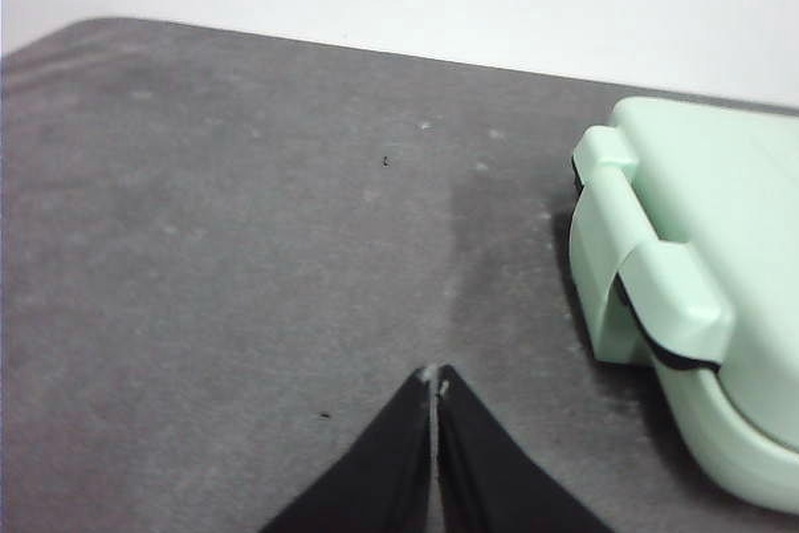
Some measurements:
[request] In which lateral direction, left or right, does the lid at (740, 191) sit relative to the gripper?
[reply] Right.
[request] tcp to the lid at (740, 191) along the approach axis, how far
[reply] 6.8 in.
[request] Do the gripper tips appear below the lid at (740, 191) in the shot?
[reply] Yes.
